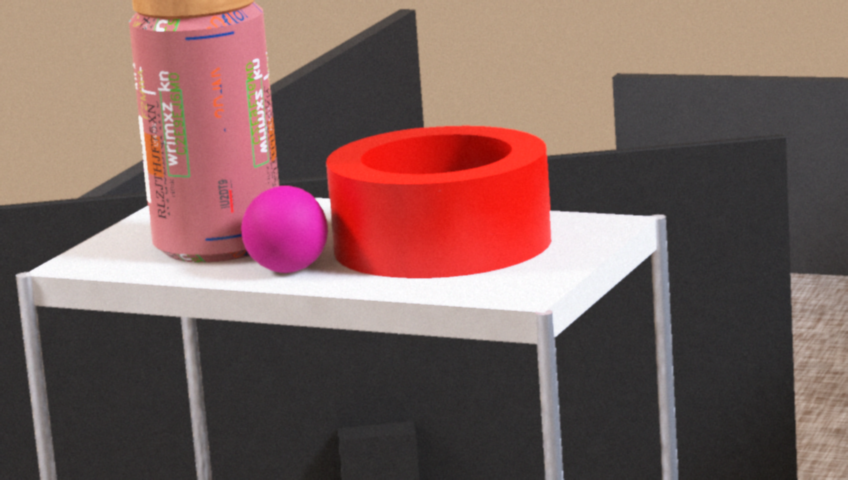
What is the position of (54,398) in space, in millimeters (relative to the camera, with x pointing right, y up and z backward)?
(-265, -114, -1945)

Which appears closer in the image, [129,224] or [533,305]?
[533,305]

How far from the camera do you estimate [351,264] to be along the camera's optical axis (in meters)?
1.341

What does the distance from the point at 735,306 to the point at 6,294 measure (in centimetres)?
52.4

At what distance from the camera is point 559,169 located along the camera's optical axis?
1929 millimetres

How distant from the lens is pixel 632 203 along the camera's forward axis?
6.366 ft

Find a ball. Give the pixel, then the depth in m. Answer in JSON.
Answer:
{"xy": [284, 229], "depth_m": 1.321}

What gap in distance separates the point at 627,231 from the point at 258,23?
0.699 feet

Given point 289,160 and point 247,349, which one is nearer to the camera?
point 247,349

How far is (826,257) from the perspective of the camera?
3143 mm

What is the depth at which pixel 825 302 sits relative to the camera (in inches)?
120.23

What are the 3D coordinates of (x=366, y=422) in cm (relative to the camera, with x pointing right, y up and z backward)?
(-4.2, -13.2, -197.0)

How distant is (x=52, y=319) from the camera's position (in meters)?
1.929

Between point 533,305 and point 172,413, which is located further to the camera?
point 172,413

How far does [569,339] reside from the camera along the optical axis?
6.447 ft

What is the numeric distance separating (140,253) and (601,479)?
0.684m

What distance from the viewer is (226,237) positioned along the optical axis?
4.470 feet

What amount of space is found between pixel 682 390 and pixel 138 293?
0.721m
